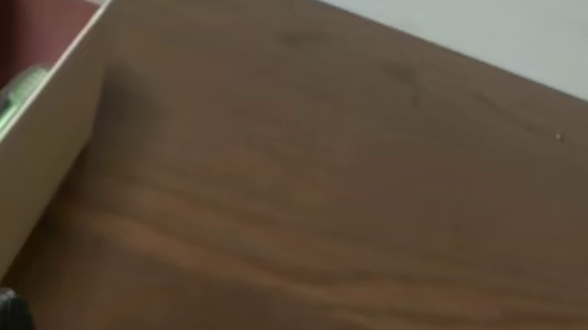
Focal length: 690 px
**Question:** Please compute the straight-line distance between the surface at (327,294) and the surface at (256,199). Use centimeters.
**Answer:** ~6.8 cm.

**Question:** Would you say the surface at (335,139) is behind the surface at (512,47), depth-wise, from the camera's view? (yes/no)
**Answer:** No.

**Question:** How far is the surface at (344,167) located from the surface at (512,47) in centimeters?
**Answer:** ~27.5 cm.

